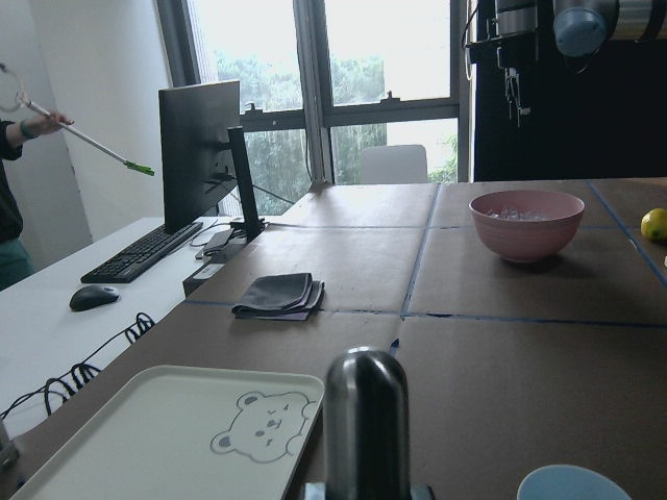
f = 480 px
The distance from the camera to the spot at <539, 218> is 95.4 cm.
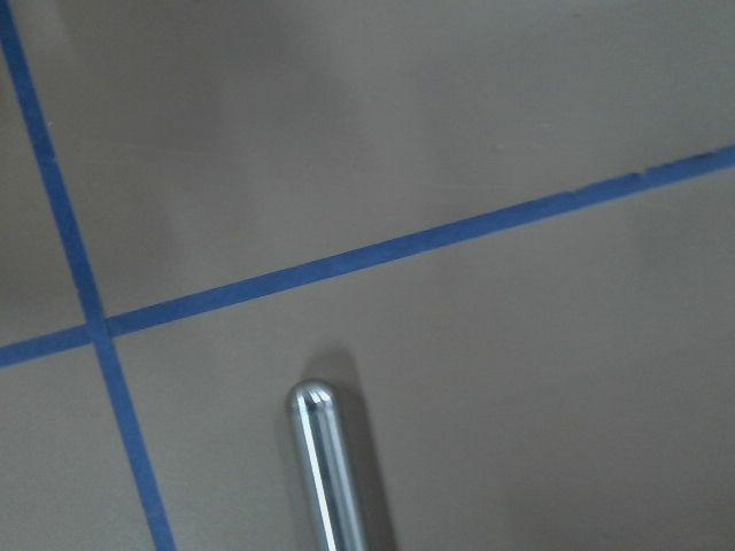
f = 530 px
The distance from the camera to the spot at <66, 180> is 25.3 cm.
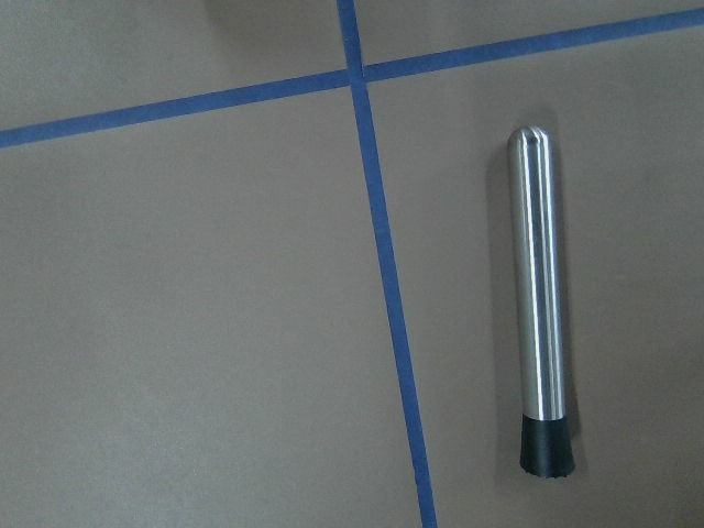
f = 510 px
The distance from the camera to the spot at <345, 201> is 31.4 cm.
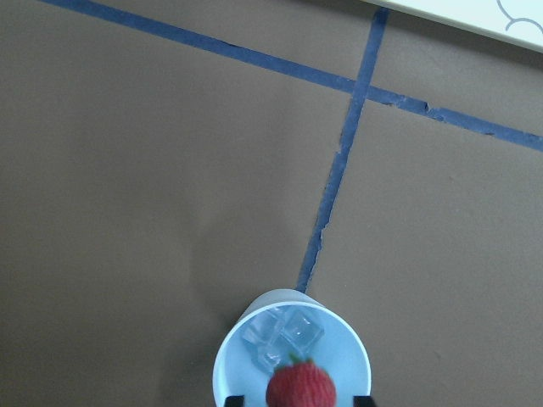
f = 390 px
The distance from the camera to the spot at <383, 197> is 27.8 cm.
